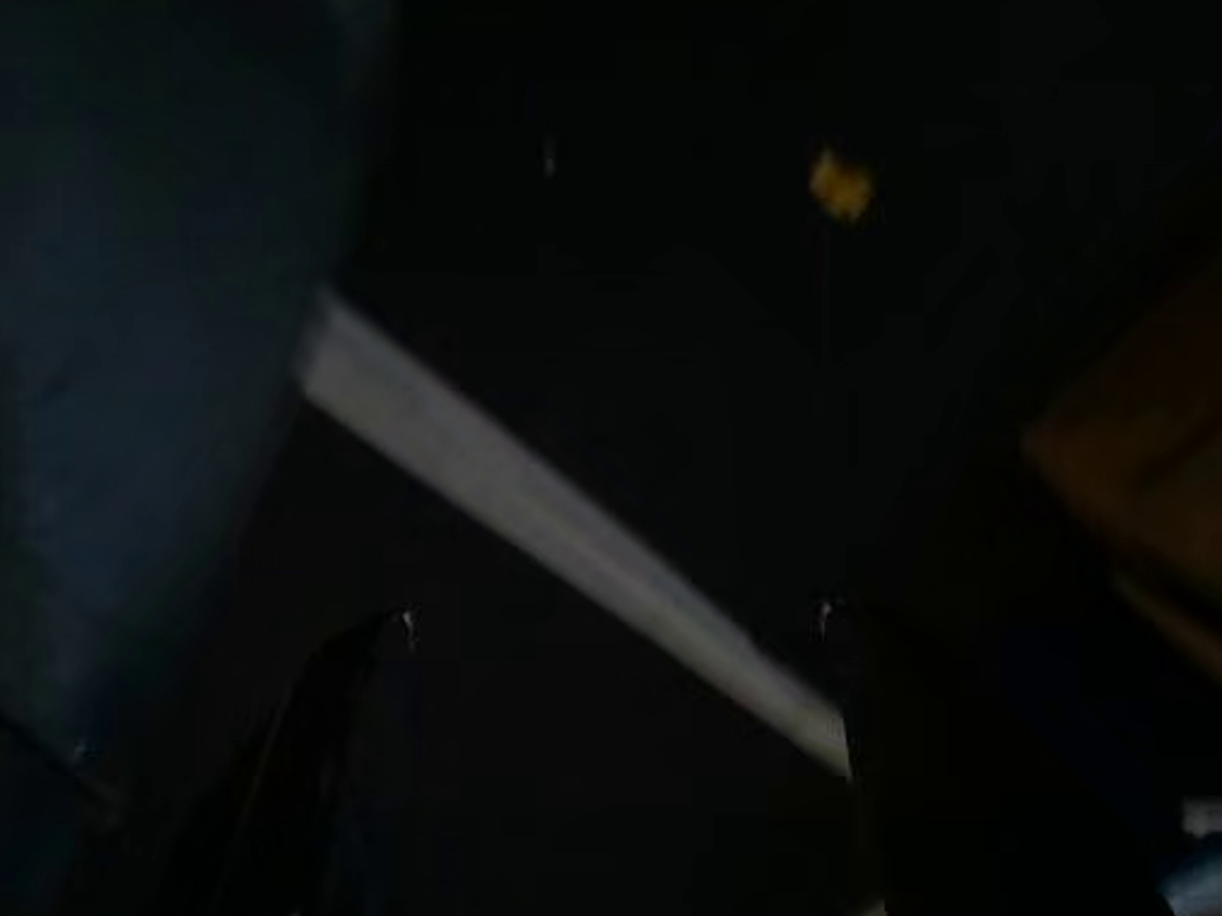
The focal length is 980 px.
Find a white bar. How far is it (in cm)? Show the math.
Location: (538, 521)
Opposite edges: (555, 574), (604, 511)
Size in pixels = √((604 - 555)² + (574 - 511)²) = 80 px
Actual size ≈ 5.0 cm
Distance = focal length × actual size / size in pixels = 980 × 5.0 / 80 = 61.2 cm
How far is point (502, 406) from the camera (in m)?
0.555
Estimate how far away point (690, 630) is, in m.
0.649
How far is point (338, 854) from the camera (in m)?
0.074
